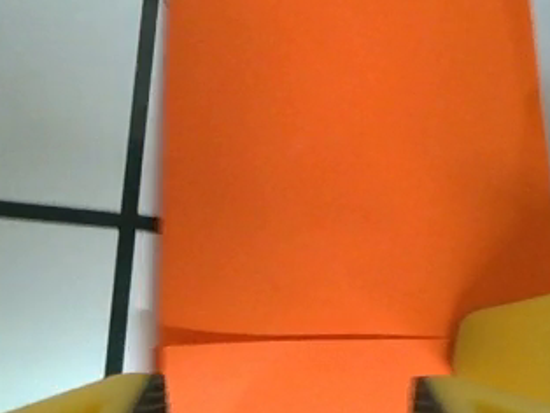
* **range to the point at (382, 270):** 18.4 cm
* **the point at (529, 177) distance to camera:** 20.4 cm
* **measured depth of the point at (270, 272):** 17.2 cm
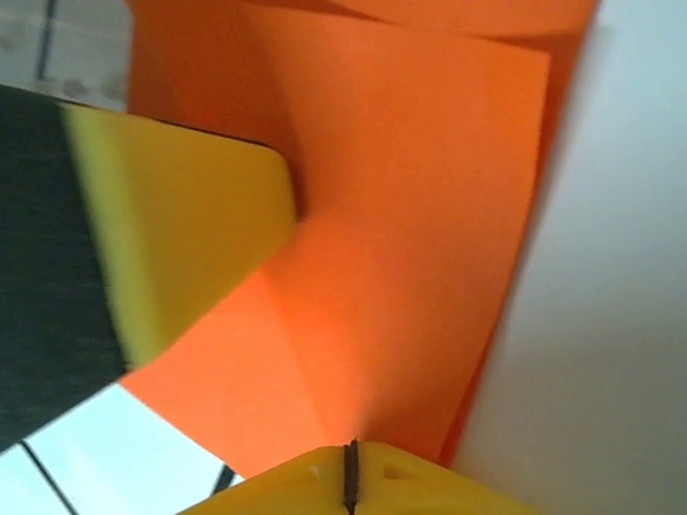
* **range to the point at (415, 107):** 8.8 cm
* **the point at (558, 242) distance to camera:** 7.9 cm
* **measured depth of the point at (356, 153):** 9.5 cm
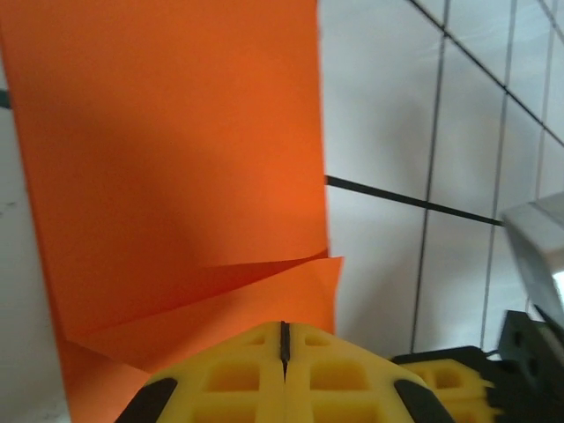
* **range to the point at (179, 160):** 10.1 cm
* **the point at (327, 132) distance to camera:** 14.0 cm
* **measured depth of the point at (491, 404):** 11.9 cm
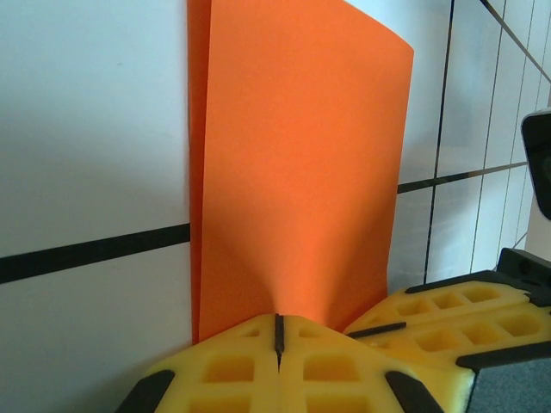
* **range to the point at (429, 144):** 14.8 cm
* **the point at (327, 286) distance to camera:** 10.5 cm
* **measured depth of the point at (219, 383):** 6.0 cm
